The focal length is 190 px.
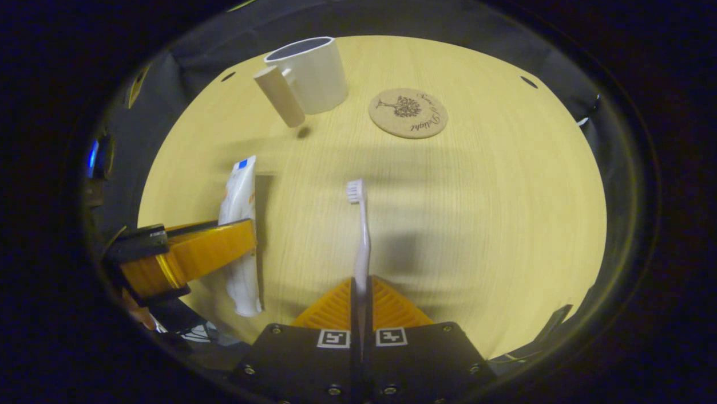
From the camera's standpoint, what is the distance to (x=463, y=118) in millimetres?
179

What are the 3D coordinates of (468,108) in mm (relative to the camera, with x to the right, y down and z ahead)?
(148, -145, 183)

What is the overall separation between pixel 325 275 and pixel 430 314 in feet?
0.353

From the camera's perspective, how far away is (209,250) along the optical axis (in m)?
0.092

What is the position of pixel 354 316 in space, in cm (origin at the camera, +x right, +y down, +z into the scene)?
(-0.3, 7.5, 8.7)

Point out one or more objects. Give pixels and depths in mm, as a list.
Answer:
- toothbrush [363,259]: 149 mm

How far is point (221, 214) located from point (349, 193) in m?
0.122

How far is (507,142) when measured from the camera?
16.2 centimetres

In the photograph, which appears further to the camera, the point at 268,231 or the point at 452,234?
the point at 268,231

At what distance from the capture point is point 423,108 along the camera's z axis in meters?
0.188

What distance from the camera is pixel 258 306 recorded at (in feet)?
0.456

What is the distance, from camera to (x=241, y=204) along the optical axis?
135 mm

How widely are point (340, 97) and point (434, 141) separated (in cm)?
13.2

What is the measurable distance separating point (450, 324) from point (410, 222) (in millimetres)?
106

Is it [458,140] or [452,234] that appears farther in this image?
[458,140]

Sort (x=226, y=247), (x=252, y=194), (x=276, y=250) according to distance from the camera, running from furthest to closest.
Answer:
(x=276, y=250) → (x=252, y=194) → (x=226, y=247)

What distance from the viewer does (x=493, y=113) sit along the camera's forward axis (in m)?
0.176

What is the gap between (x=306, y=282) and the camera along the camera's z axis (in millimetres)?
154
